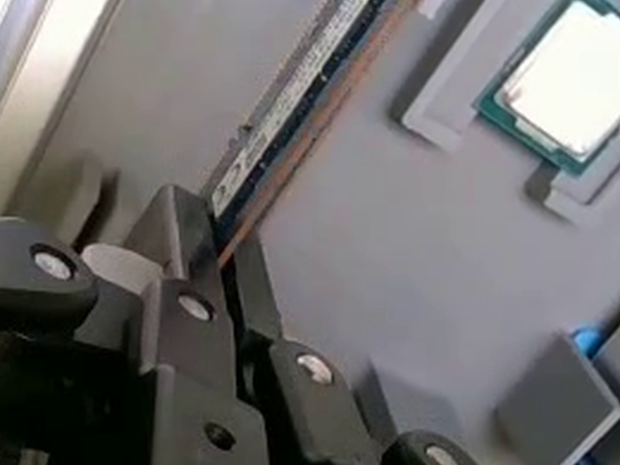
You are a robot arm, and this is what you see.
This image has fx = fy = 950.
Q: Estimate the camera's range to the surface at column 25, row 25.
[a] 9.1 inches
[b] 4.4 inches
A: a
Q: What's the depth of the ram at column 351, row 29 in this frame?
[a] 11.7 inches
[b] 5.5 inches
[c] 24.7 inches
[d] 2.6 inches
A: b
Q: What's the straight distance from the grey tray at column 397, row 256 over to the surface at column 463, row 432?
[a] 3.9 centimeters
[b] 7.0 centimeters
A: b
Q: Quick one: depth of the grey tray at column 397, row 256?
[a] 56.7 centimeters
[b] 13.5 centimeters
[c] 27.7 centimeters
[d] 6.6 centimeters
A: c
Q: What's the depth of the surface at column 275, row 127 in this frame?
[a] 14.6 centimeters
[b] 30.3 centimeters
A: a
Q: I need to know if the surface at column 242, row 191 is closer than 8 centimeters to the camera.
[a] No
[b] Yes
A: a
